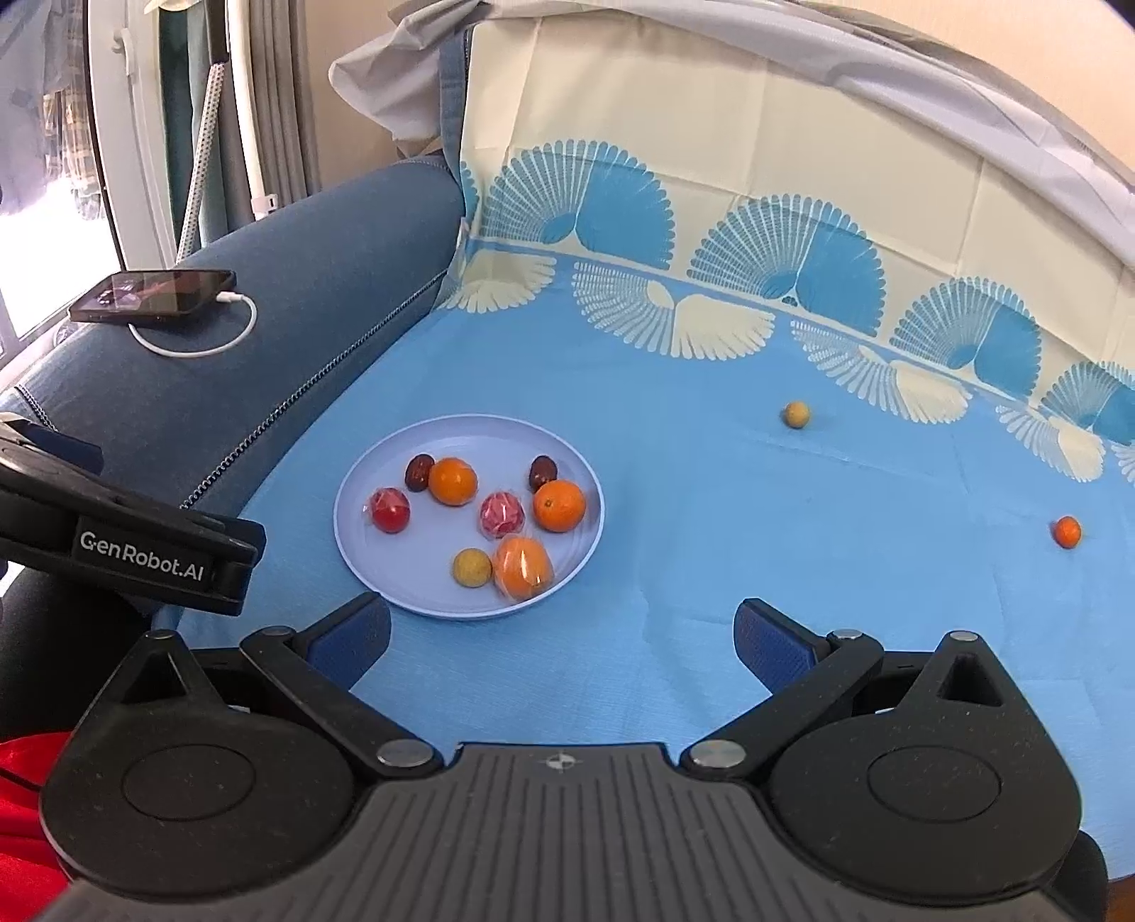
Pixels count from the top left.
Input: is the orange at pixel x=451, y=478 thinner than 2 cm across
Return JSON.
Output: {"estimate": false}
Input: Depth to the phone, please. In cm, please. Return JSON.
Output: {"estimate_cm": 31.3}
